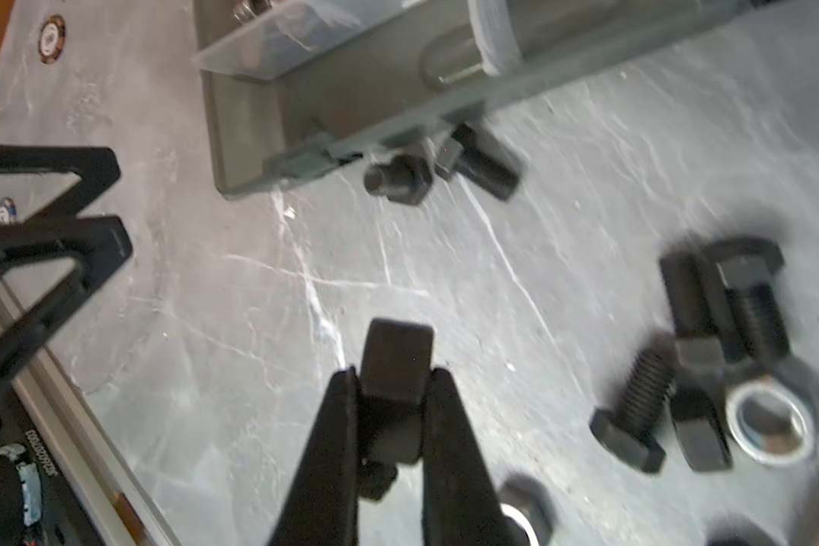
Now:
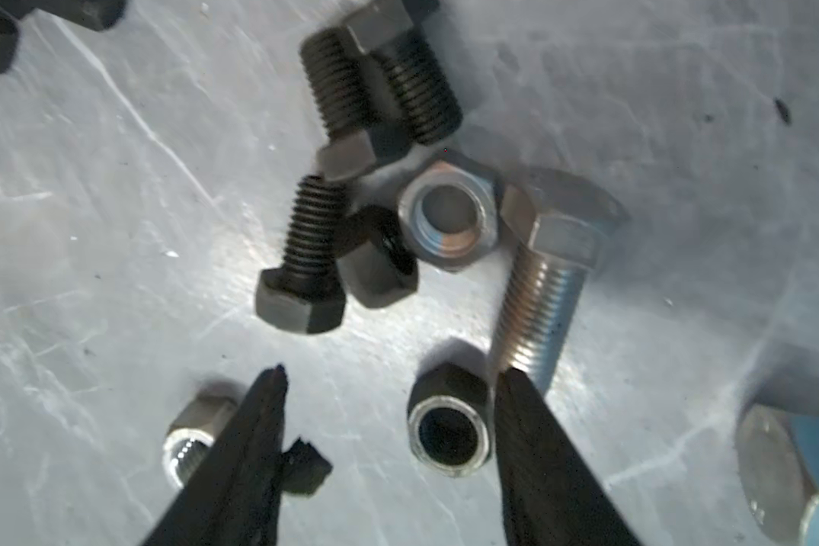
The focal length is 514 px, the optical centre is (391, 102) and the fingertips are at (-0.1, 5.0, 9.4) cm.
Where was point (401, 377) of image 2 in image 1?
[694, 534]
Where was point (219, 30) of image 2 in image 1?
[585, 223]
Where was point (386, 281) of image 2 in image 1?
[715, 454]
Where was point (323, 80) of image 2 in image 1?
[677, 289]
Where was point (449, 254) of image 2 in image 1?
[764, 450]
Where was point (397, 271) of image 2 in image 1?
[720, 449]
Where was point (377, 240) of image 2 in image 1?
[710, 420]
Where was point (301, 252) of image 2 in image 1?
[638, 406]
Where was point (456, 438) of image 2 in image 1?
out of view
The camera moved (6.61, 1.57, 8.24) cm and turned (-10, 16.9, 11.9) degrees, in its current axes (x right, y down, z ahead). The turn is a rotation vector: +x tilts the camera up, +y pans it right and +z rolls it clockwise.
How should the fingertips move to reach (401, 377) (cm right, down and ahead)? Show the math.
Match in image 1: (694, 534)
Lens distortion: small
Without the rotation = (694, 534) rotated by (10, -16.9, -11.9) degrees = (551, 319)
Shift in x = 551 - 401 = 150 px
Pixels from centre = 551 - 391 = 160 px
Depth = (focal length × move right - pixels from centre × move ahead) / shift = (514 × 6.61 - 160 × 8.24) / 150 = (3397.54 - 1318.4) / 150 = 2079.14 / 150 = 13.9 cm
Right of the camera ≈ 0.3 cm
Down from the camera ≈ 7.0 cm
Offset = (right, down, depth) - fingertips = (0.3, 7.0, 13.9) - (-0.1, 5.0, 9.4) = (0.4, 2.0, 4.5) cm
Is that point where the fingertips would close? no
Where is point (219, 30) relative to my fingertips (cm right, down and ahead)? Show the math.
Match in image 1: (585, 223)
Lens distortion: small
Without the rotation = (585, 223) rotated by (10, -16.9, -11.9) degrees = (433, 103)
Shift in x = 433 - 219 = 214 px
Pixels from centre = 433 - 391 = 42 px
Depth = (focal length × move right - pixels from centre × move ahead) / shift = (514 × 6.61 - 42 × 8.24) / 214 = (3397.54 - 346.08) / 214 = 3051.46 / 214 = 14.3 cm
Right of the camera = (x - centre x) × depth / focal length = (219 - 391) × 14.3 / 514 = -4.8 cm
Down from the camera = (y - centre y) × depth / focal length = (30 - 102) × 14.3 / 514 = -2.0 cm
Offset = (right, down, depth) - fingertips = (-4.8, -2.0, 14.3) - (-0.1, 5.0, 9.4) = (-4.7, -7.0, 4.9) cm
Is that point where the fingertips would close? no
